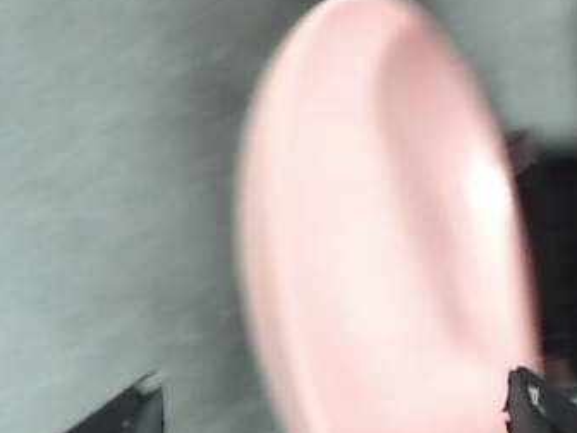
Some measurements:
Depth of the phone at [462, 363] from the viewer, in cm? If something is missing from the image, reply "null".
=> null
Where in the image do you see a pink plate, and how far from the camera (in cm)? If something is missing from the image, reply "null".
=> [376, 267], 29.8 cm
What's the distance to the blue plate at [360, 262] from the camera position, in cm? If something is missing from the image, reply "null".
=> null
